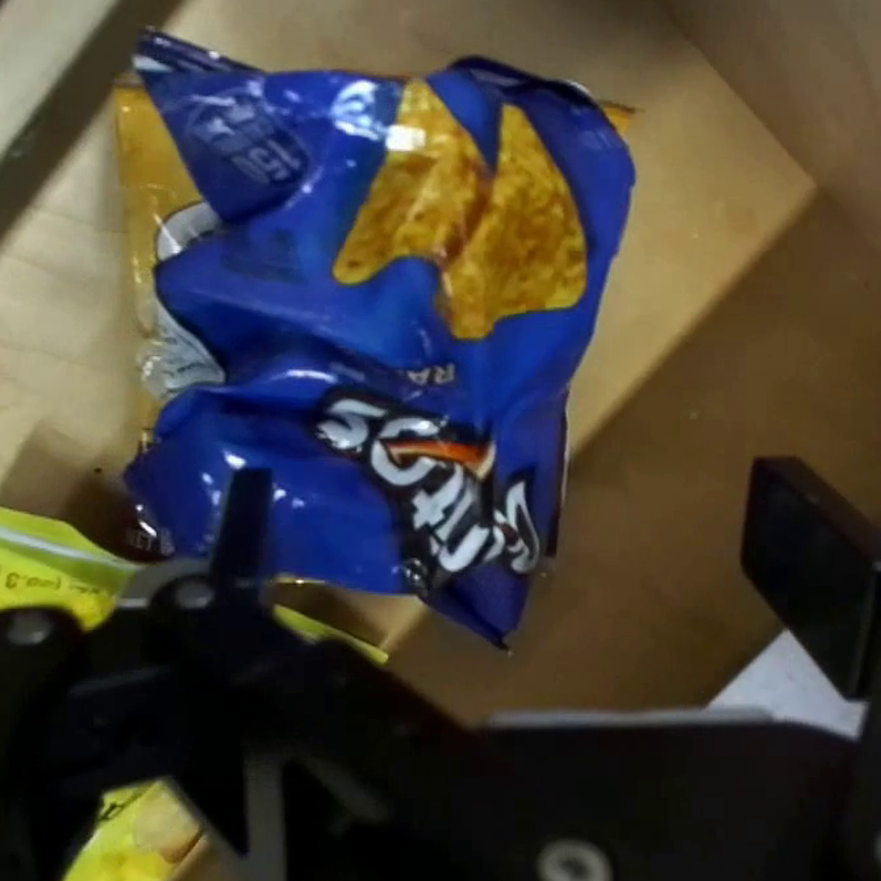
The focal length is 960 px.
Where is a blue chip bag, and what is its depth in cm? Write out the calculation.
Location: (389, 318)
Edges: (279, 579), (389, 77)
Size in the image = √((389 − 279)² + (579 − 77)²) = 514 px
Real size ≈ 9.7 cm
Distance = focal length × real size ÷ size in the image = 960 × 9.7 ÷ 514 = 18.1 cm
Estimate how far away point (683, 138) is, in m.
0.246
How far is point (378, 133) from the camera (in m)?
0.175
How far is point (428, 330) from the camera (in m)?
0.185
